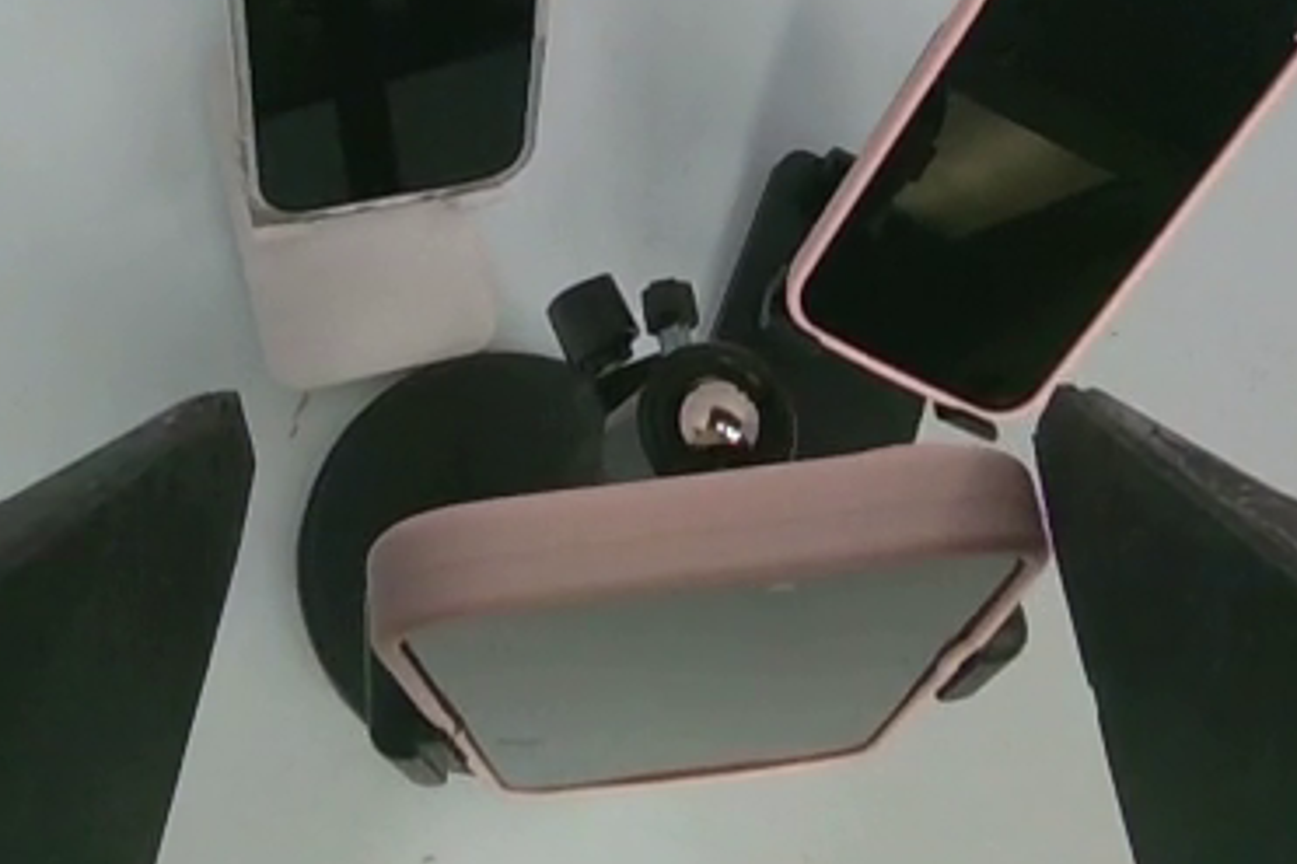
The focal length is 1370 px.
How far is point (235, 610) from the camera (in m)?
0.352
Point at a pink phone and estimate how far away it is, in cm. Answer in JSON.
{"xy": [739, 617], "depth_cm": 15.1}
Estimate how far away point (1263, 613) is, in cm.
9.5
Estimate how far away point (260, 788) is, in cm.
33.8
